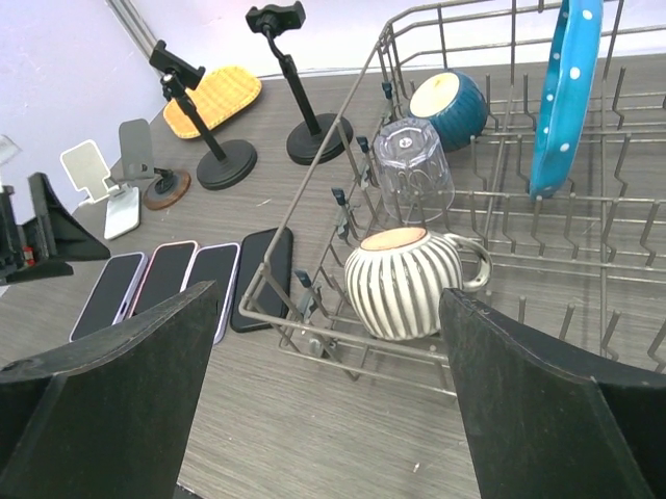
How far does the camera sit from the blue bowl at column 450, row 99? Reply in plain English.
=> It's 44.0cm away.
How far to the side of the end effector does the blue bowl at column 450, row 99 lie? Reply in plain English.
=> Looks like 12.7cm to the right.
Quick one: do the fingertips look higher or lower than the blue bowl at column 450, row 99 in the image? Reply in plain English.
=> The fingertips are lower in the image.
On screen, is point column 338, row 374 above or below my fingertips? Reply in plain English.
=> In the frame, point column 338, row 374 is below the fingertips.
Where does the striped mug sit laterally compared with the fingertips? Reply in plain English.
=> Estimate: 5.2cm to the right.
